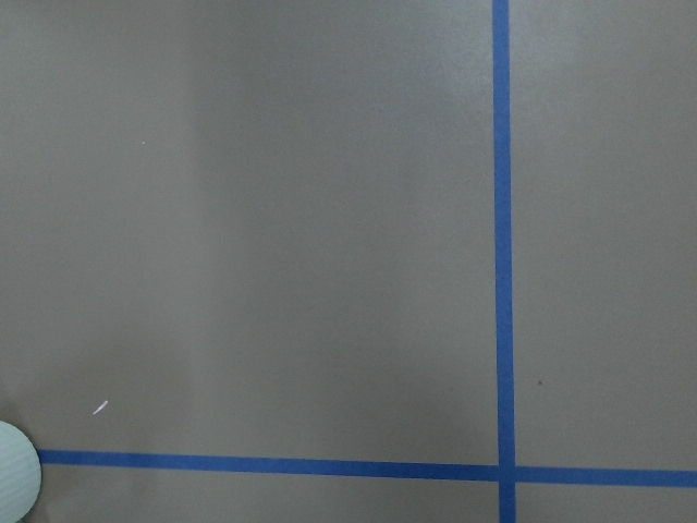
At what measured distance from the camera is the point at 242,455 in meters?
0.337

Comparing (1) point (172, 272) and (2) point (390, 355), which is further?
(1) point (172, 272)

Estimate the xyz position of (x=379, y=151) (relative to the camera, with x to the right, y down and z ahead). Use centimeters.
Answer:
(1.9, -7.0, 32.6)

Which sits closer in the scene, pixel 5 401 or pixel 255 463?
pixel 255 463

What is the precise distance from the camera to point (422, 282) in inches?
12.67

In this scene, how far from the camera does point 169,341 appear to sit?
0.345 meters

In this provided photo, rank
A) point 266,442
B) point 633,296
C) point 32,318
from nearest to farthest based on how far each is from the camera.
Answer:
point 633,296 → point 266,442 → point 32,318

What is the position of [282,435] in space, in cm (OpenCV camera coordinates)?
(-4.4, 11.6, 33.3)

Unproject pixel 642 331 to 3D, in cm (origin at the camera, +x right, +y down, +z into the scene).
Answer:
(17.6, 4.3, 30.3)

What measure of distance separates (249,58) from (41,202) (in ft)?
0.593

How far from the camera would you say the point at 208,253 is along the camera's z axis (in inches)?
13.45

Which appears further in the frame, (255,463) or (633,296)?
(255,463)

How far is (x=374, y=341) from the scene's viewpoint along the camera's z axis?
1.068 feet

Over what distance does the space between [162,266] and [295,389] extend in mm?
124

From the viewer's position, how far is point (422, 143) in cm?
32.3

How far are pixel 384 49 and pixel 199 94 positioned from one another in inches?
5.06

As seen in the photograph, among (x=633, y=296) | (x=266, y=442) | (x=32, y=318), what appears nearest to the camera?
(x=633, y=296)

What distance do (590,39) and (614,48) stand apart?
0.015 metres

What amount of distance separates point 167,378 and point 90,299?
7.9cm

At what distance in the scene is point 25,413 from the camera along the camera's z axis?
36.0 cm

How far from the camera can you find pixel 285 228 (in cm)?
33.4

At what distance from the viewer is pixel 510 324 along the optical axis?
0.314 meters

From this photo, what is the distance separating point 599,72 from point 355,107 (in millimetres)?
151
